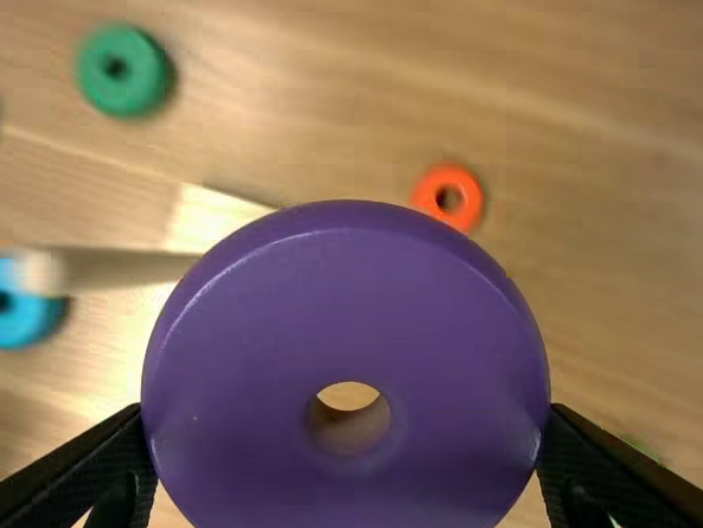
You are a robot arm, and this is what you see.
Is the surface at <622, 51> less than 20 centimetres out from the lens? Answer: no
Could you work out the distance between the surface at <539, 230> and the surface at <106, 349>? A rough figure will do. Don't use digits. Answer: twenty-nine centimetres
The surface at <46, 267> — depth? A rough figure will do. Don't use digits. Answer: thirty centimetres
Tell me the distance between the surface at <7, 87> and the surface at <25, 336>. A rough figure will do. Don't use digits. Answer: seventeen centimetres
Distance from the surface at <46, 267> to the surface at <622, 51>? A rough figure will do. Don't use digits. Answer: forty centimetres
